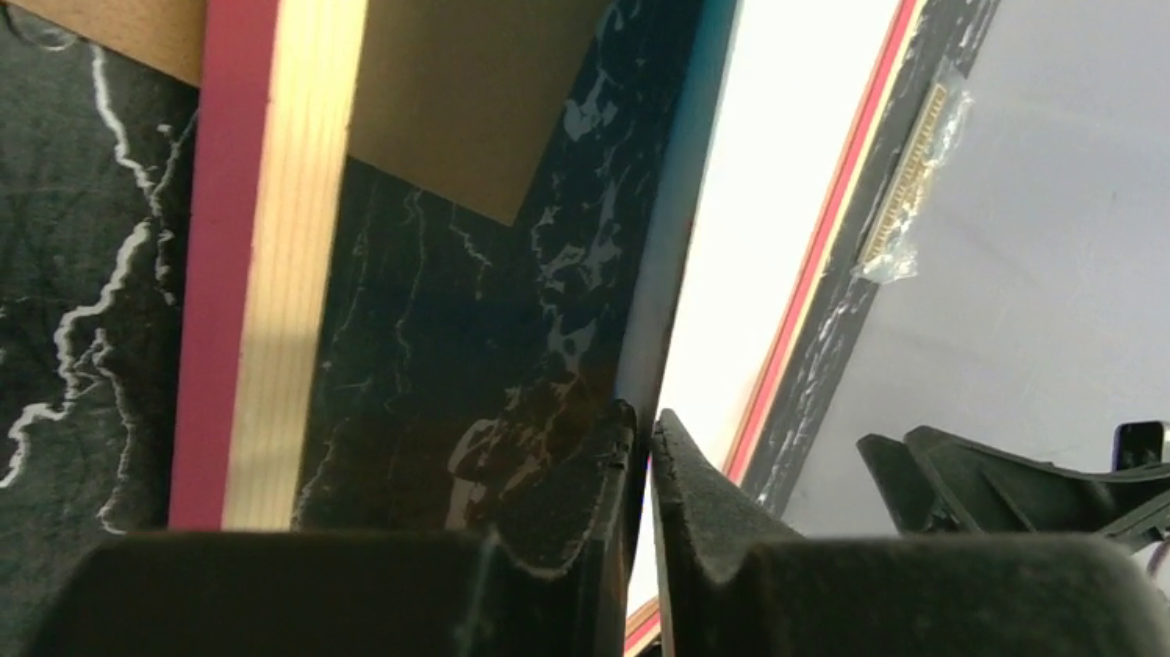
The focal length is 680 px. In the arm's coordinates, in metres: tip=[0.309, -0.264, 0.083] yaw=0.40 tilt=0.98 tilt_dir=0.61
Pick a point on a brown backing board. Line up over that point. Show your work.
Brown backing board: pixel (480, 19)
Going straight down, the gripper lands at: (426, 310)
Gap right in the image ~ 0.029 m
Gap up in the image ~ 0.067 m
Image right, in the arm's axes = (cos(yaw), sin(yaw)) = (cos(0.40), sin(0.40)) = (0.921, 0.389)
Image up, in the arm's axes = (-sin(yaw), cos(yaw)) = (-0.389, 0.921)
Move = gap right * image right + gap up * image up = 0.029 * (0.921, 0.389) + 0.067 * (-0.389, 0.921) = (0.001, 0.073) m
Target = tip + move = (0.309, -0.264) + (0.001, 0.073) = (0.310, -0.191) m
Distance to move = sqrt(0.001**2 + 0.073**2) = 0.073 m
Lined up before moving (within 0.02 m)? 0.073 >= 0.02, so no
